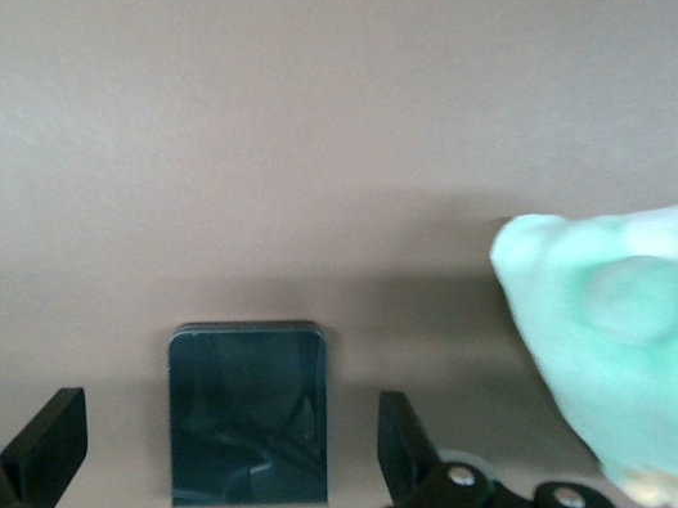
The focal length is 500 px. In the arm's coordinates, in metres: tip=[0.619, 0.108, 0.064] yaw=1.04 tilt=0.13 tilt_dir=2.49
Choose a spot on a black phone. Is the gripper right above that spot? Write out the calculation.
Black phone: at (247, 413)
Where the gripper would land: (242, 355)
Offset right in the image ≈ 0.002 m
Offset up in the image ≈ -0.027 m
Image right, in the arm's axes = (cos(yaw), sin(yaw)) = (cos(1.04), sin(1.04)) = (0.506, 0.862)
Image up, in the arm's axes = (-sin(yaw), cos(yaw)) = (-0.862, 0.506)
Move = offset right × image right + offset up × image up = 0.002 × (0.506, 0.862) + (-0.027) × (-0.862, 0.506) = (0.024, -0.012) m
Target = tip + move = (0.619, 0.108) + (0.024, -0.012) = (0.643, 0.096) m
Length of the move = √(0.024² + (-0.012)²) = 0.027 m
Lined up (within 0.02 m)? 0.027 ≥ 0.02, so no
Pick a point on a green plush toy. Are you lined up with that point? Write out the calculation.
Green plush toy: at (602, 336)
Where the gripper would land: (242, 355)
Offset right in the image ≈ 0.124 m
Offset up in the image ≈ 0.020 m
Image right, in the arm's axes = (cos(yaw), sin(yaw)) = (cos(1.04), sin(1.04)) = (0.506, 0.862)
Image up, in the arm's axes = (-sin(yaw), cos(yaw)) = (-0.862, 0.506)
Move = offset right × image right + offset up × image up = 0.124 × (0.506, 0.862) + 0.020 × (-0.862, 0.506) = (0.046, 0.117) m
Target = tip + move = (0.619, 0.108) + (0.046, 0.117) = (0.665, 0.225) m
Length of the move = √(0.046² + 0.117²) = 0.126 m
Lined up (within 0.02 m)? 0.126 ≥ 0.02, so no
